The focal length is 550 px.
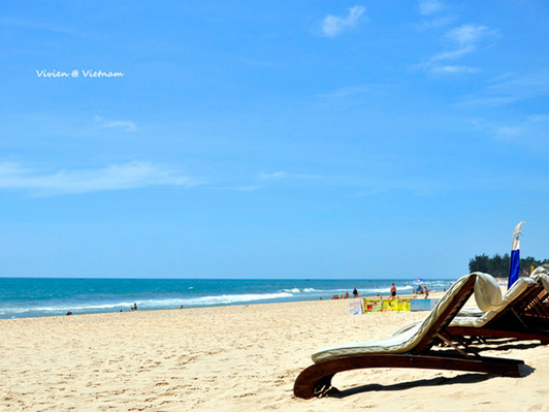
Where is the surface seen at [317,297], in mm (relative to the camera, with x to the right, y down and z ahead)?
(5025, 10791, 64705)

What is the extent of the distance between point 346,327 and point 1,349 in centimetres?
807

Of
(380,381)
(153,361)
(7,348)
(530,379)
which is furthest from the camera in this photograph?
(7,348)

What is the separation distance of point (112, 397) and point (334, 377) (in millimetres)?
2645

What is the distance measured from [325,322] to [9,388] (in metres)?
10.3

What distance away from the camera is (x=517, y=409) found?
12.6ft

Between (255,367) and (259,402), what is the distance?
2721 millimetres

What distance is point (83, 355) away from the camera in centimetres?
1050

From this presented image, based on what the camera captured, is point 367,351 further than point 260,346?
No

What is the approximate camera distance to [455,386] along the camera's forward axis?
4810mm

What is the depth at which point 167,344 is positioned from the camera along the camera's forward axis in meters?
12.1

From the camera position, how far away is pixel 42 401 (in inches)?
254

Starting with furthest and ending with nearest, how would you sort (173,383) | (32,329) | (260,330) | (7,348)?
(32,329), (260,330), (7,348), (173,383)

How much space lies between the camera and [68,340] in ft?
45.2

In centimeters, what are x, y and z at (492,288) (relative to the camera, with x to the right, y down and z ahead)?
(189, 71, 477)

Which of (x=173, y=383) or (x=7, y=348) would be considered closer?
(x=173, y=383)

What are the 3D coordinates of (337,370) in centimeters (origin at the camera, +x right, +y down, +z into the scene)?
(60, 156, 523)

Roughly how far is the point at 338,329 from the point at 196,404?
8.03 meters

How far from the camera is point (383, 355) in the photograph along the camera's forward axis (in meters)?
5.04

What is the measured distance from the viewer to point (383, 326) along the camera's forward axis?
1368 centimetres

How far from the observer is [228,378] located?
7403mm

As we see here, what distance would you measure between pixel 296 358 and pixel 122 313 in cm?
2702

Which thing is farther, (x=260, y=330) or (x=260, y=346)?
(x=260, y=330)
